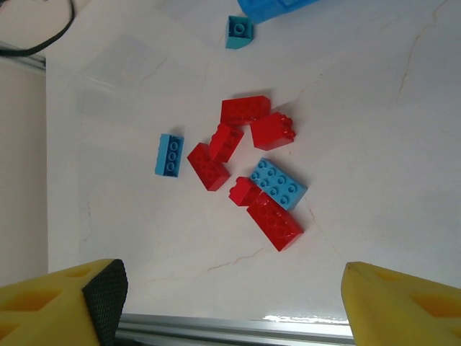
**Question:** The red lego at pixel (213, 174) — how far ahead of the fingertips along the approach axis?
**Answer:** Something like 26.8cm.

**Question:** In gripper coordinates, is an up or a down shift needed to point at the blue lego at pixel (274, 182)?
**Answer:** Move the gripper down.

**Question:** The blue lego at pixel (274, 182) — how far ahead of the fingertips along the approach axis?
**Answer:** Something like 22.1cm.

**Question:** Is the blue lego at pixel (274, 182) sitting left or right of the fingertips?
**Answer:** From what I can see, right.

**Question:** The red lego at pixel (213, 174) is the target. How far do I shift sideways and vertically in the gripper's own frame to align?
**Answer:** You'd move 2.5cm left and 10.0cm down.

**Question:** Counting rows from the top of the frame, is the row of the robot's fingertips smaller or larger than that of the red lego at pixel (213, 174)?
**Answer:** The row number is larger for the robot's fingertips.

